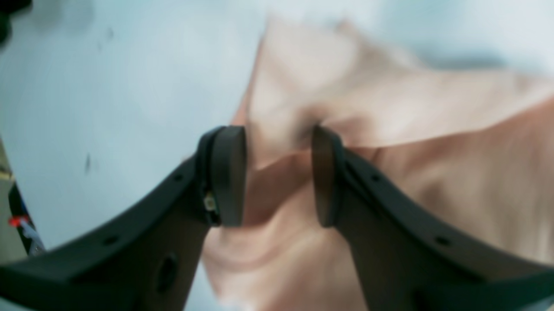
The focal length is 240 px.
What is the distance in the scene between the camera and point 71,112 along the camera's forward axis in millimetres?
245

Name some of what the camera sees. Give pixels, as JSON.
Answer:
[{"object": "T-shirt", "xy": [389, 112]}]

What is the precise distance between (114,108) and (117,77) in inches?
1.21

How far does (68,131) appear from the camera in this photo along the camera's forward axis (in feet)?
0.80

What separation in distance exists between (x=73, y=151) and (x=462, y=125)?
33.8 cm

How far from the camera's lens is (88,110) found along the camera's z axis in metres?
0.24

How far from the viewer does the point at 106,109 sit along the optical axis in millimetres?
234

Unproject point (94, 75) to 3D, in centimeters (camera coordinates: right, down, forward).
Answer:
(-18.8, -8.2, 24.2)

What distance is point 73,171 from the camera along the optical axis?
23.8 cm

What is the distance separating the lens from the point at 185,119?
21.2 centimetres

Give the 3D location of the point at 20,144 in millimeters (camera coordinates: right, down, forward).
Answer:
(-289, -13, 262)

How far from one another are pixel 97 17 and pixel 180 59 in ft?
0.39

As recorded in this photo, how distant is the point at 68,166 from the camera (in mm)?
240

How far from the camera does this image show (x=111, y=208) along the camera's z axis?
224 millimetres

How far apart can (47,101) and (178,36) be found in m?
0.17
